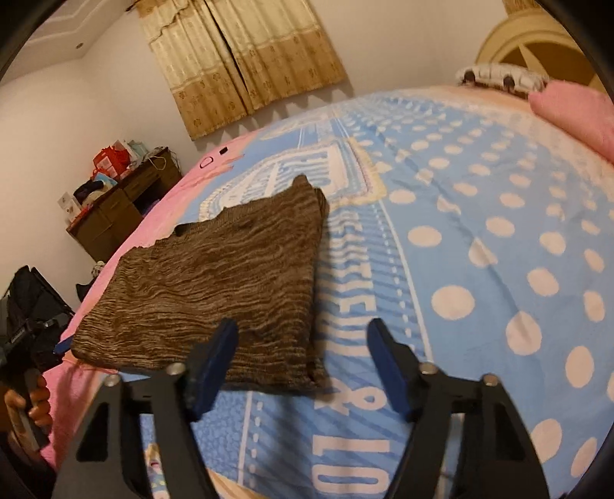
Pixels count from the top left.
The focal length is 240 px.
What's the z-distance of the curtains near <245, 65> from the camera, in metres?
roughly 1.43m

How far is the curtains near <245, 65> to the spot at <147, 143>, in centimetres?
roughly 133cm

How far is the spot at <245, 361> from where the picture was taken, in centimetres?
roughly 15cm

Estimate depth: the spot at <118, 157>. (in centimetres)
roughly 159cm

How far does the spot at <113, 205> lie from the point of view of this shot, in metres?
roughly 1.29m

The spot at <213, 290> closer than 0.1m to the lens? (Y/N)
N

